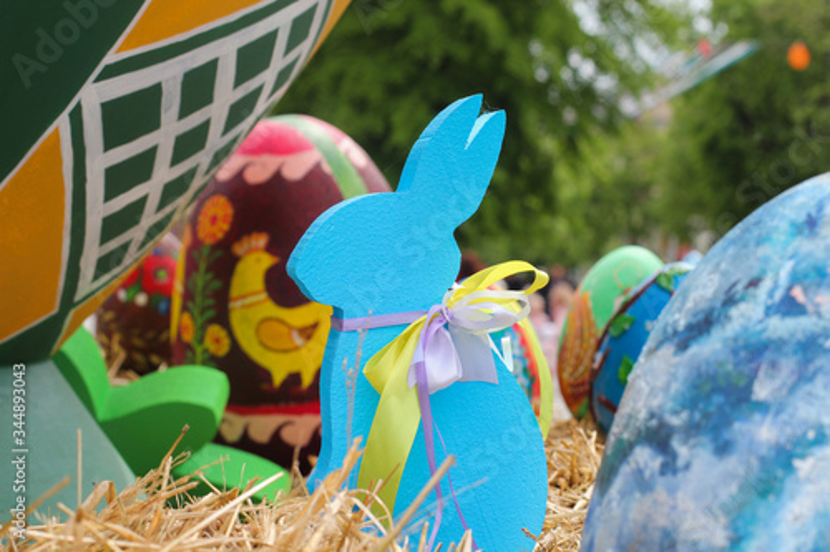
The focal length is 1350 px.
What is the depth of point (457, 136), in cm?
132.8
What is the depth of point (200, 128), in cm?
134.2
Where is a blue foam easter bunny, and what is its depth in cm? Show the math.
Pixel: (417, 279)
Endpoints: (427, 126), (480, 547)
Size in the image = sqrt((480 - 427)^2 + (547 - 126)^2) = 424 px
Real size ≈ 41.1 cm
Depth = focal length * real size / size in the image = 1350 * 41.1 / 424 = 130.9 cm
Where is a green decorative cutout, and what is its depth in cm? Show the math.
Pixel: (145, 403)
Endpoints: (53, 360), (218, 428)
Size in the image = sqrt((218 - 53)^2 + (428 - 360)^2) = 178 px
Real size ≈ 21.3 cm
Depth = focal length * real size / size in the image = 1350 * 21.3 / 178 = 161.5 cm
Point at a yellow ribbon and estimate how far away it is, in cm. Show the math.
Pixel: (404, 397)
Endpoints: (357, 483), (530, 264)
Size in the image = sqrt((530 - 357)^2 + (483 - 264)^2) = 279 px
Real size ≈ 26.2 cm
Depth = focal length * real size / size in the image = 1350 * 26.2 / 279 = 126.8 cm
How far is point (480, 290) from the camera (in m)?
1.326
